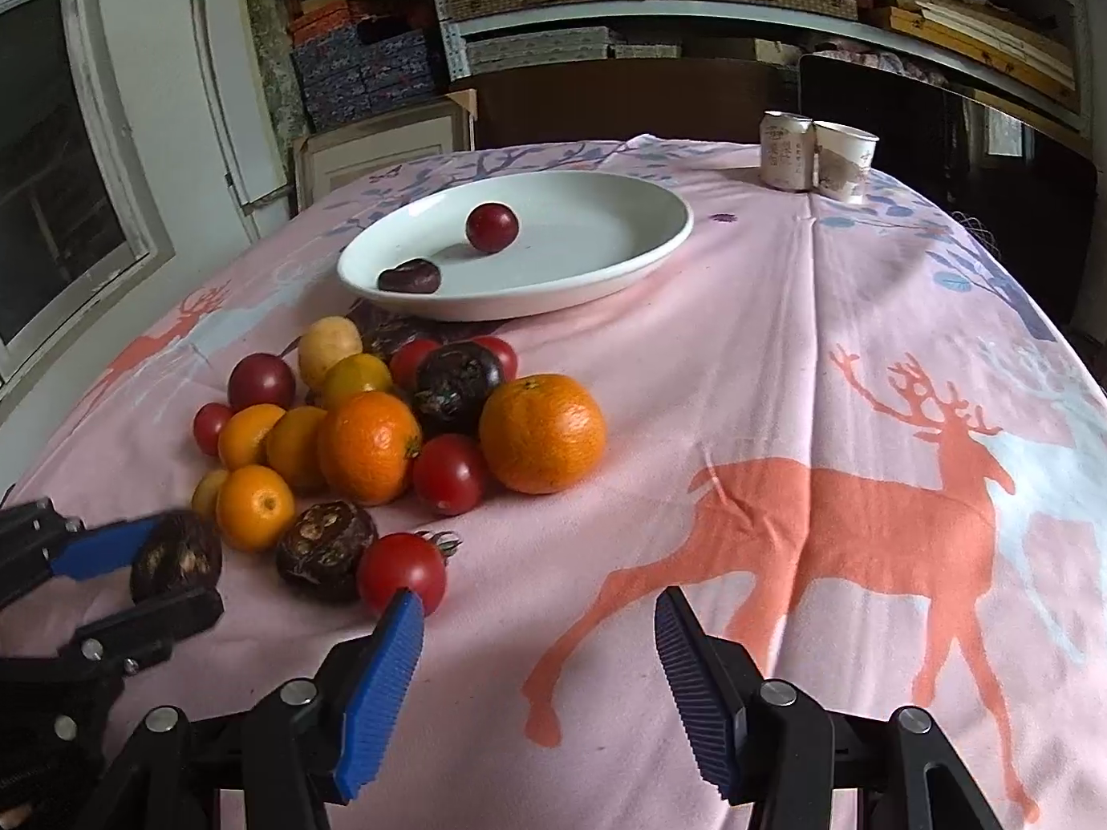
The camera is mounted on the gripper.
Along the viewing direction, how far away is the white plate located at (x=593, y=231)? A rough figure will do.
Approximately 35cm.
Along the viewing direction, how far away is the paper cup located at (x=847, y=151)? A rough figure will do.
Approximately 36cm.
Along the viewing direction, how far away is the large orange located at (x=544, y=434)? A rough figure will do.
Approximately 17cm.
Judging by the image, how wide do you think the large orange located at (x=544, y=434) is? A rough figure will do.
Approximately 4cm.
